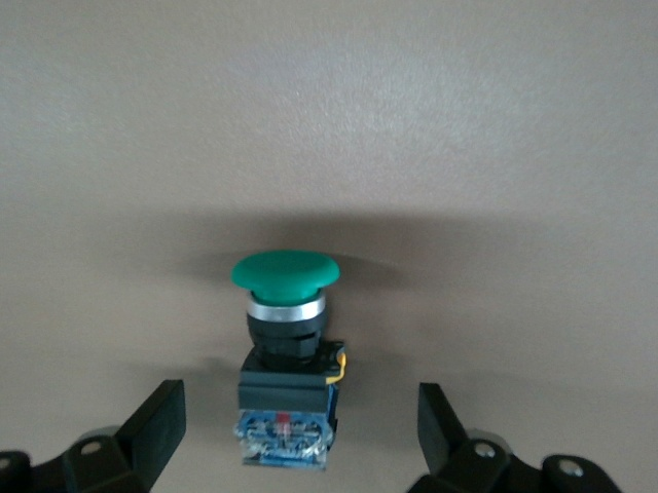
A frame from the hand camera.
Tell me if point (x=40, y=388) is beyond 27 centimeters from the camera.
no
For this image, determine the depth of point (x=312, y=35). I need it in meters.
~0.145 meters
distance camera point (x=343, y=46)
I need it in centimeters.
~14.5 centimeters
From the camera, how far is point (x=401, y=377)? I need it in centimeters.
~16.5 centimeters
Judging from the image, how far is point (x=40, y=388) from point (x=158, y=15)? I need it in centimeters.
~17.3 centimeters
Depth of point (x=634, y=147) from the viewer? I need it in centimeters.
~14.0 centimeters
